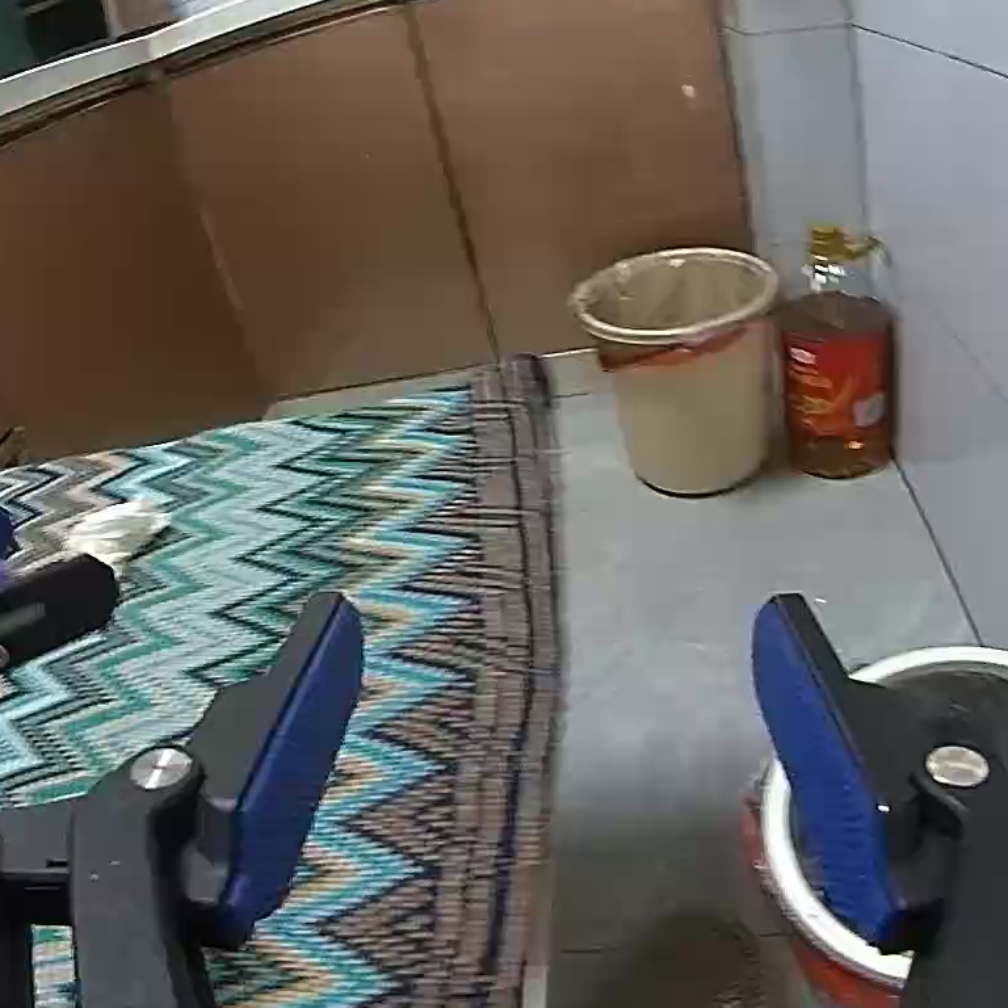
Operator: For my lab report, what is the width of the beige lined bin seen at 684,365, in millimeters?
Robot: 228
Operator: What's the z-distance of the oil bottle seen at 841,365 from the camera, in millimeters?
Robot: 1011
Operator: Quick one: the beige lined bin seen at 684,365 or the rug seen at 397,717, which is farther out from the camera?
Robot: beige lined bin
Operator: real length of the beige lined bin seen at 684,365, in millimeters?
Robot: 360
